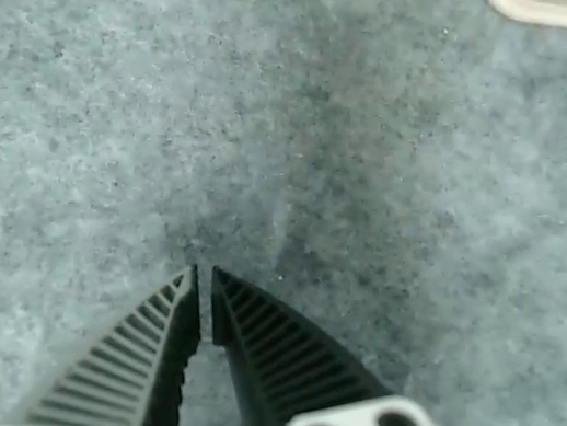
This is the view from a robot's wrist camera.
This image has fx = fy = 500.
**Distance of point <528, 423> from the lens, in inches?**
7.2 inches.

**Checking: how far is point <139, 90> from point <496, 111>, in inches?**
5.0 inches.

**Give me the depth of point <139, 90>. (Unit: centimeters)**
17.3 centimeters.

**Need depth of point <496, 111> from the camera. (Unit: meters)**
0.182 meters.

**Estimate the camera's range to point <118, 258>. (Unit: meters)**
0.173 meters.

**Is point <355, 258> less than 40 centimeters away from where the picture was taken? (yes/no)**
Yes.

